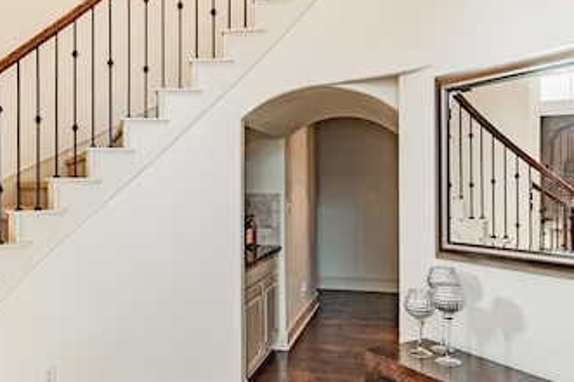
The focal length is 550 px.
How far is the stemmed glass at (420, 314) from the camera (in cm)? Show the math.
Opposite edges: (416, 287), (422, 358)
True span ≈ 31.2 cm
Span in the image = sqrt((422 - 416)^2 + (358 - 287)^2) = 71 px
Depth = focal length * true span / span in the image = 550 * 31.2 / 71 = 241.7 cm
